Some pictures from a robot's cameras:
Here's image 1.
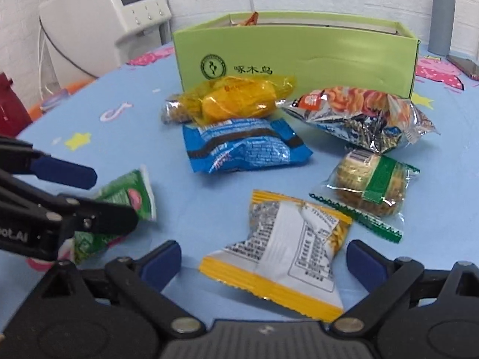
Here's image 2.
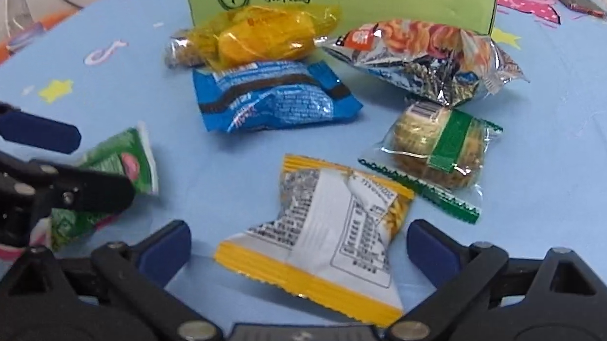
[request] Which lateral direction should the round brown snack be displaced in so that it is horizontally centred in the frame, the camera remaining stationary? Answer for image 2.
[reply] Left
